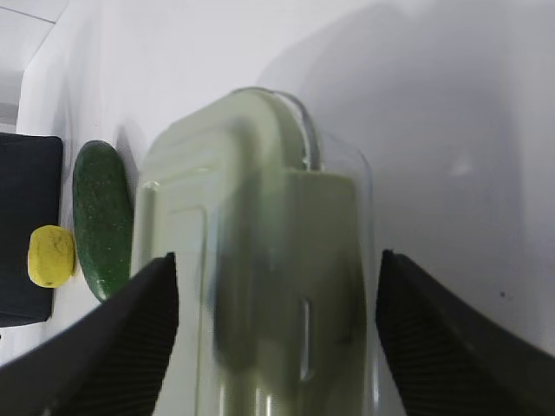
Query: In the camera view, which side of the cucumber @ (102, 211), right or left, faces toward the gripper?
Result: right
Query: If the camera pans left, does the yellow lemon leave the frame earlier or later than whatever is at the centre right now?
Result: later
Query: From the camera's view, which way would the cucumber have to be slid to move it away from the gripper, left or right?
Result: left
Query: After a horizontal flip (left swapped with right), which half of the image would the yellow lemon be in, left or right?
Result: right
